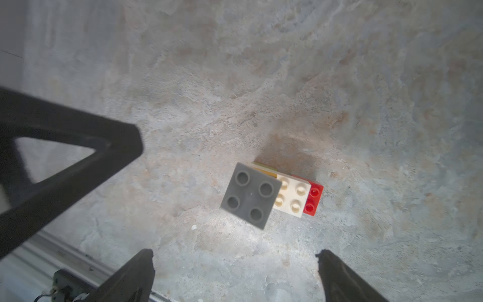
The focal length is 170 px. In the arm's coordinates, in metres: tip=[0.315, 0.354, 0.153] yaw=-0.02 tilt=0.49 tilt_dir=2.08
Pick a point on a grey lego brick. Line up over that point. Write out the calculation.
Grey lego brick: pixel (252, 190)
Going straight down, the gripper lands at: (262, 194)
Error right in the image ≈ 0.006 m (as if seen from straight overhead; perspective puts the point's pixel left of the landing spot)
Error up in the image ≈ 0.032 m
Image right, in the arm's axes = (cos(yaw), sin(yaw)) = (cos(-0.02), sin(-0.02)) = (1.000, -0.020)
Image up, in the arm's axes = (-sin(yaw), cos(yaw)) = (0.020, 1.000)
Move = error right * image right + error up * image up = 0.006 * (1.000, -0.020) + 0.032 * (0.020, 1.000) = (0.007, 0.032) m
Target = tip + move = (0.315, 0.354) + (0.007, 0.032) = (0.322, 0.386) m
Length of the move = sqrt(0.007^2 + 0.032^2) = 0.033 m
Lined up before moving (within 0.02 m)? 0.033 >= 0.02, so no
